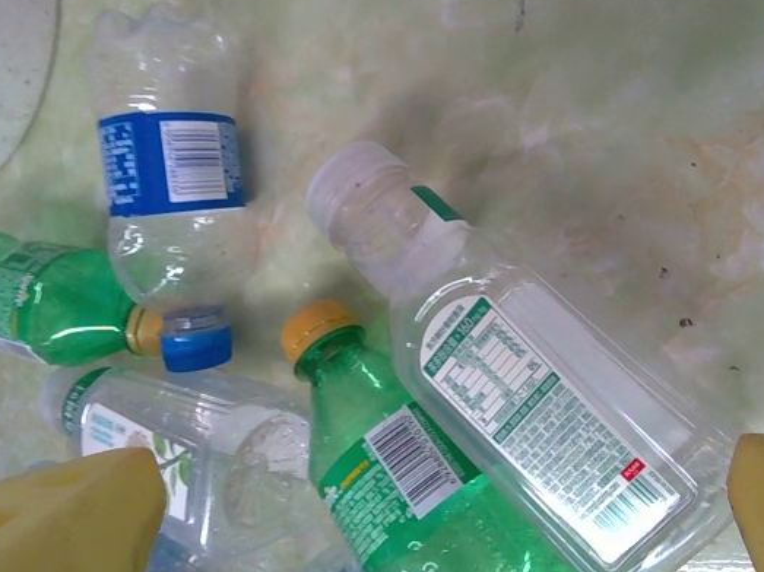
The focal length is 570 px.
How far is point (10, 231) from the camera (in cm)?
37.5
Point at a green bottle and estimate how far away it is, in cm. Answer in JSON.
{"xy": [44, 301], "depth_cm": 26.9}
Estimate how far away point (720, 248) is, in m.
0.186
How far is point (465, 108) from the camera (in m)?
0.228
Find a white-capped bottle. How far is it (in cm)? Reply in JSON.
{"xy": [615, 464], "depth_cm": 14.3}
